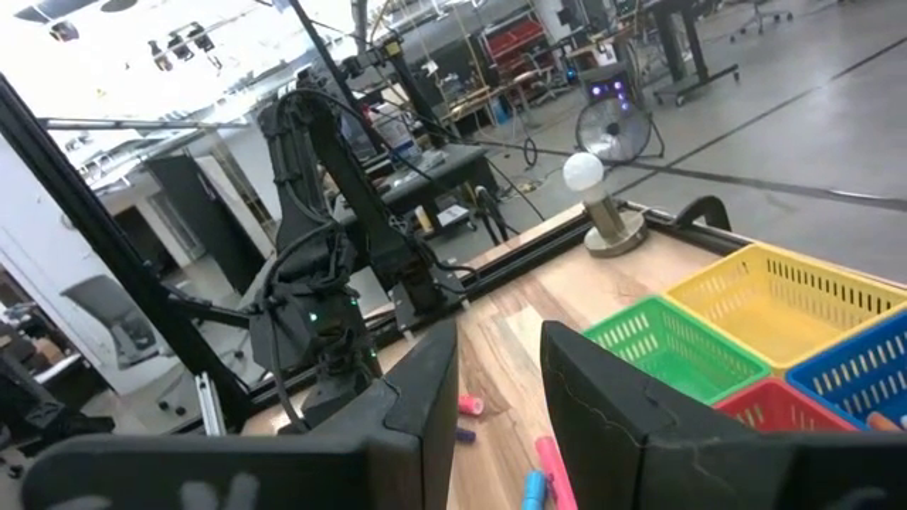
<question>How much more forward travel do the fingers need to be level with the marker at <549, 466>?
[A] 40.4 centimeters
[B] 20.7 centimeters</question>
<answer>[B]</answer>
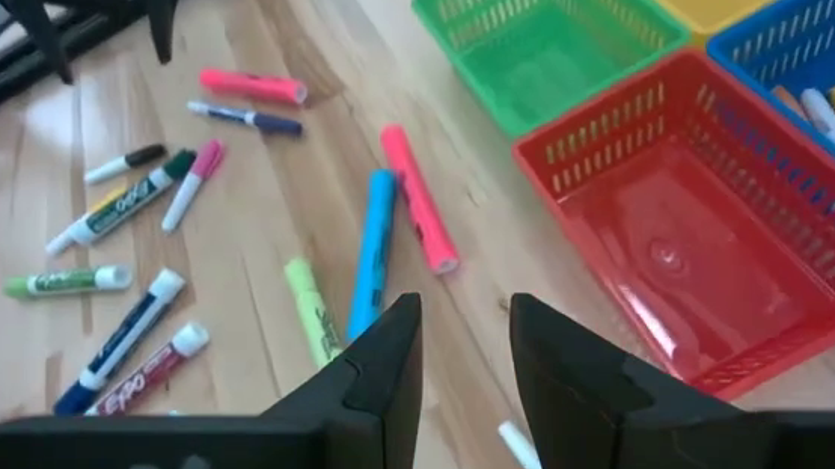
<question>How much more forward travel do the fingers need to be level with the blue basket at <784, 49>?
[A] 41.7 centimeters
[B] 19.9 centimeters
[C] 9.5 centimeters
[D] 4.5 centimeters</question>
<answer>[B]</answer>
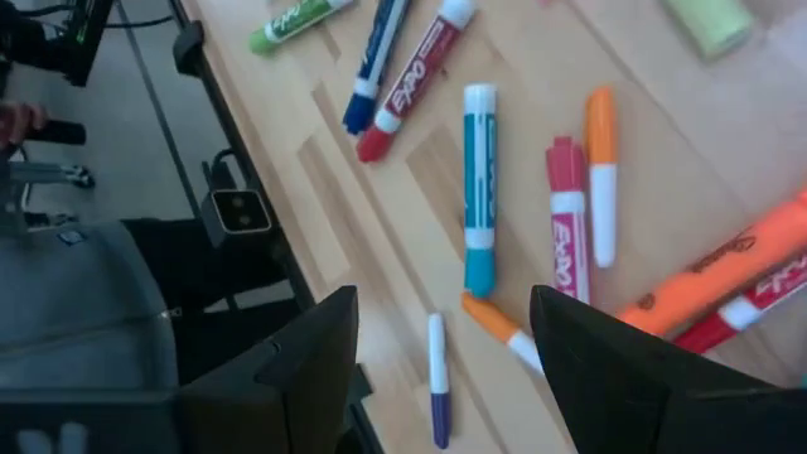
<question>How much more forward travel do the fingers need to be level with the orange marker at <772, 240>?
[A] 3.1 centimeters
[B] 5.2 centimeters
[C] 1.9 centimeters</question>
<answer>[B]</answer>
